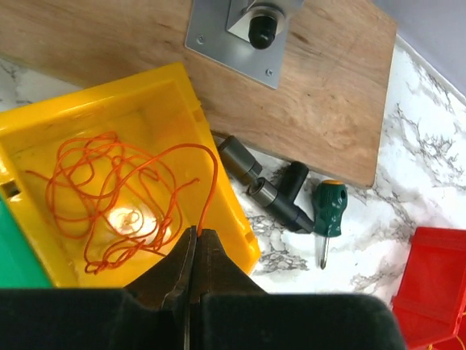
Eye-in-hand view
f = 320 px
Input: Is the closest approach of the TCP's axis to the yellow bin at <154, 113> within 0.02 m?
A) No
B) Yes
Output: A)
Input: Along the gripper's pointing direction, would the red bin at <430, 306> lie beyond a 0.095 m advance?
A) Yes
B) No
Output: B)
Input: What lateral offset do the fingertips have to make up to be aligned with the red bin at <430, 306>?
A) 0.270 m to the left
B) 0.270 m to the right
Output: B)
Input: Determine if the end effector, advanced 0.27 m along its pointing direction, would still be short of the yellow bin at <154, 113>.
A) Yes
B) No
Output: B)
Input: L/R offset to the green-handled screwdriver from the tips?
A) 0.126 m to the right
B) 0.126 m to the left
Output: A)
Input: Along the tool's pointing axis, how far past the tip is the green-handled screwdriver?
A) 0.209 m
B) 0.130 m
C) 0.337 m
D) 0.544 m
Output: B)
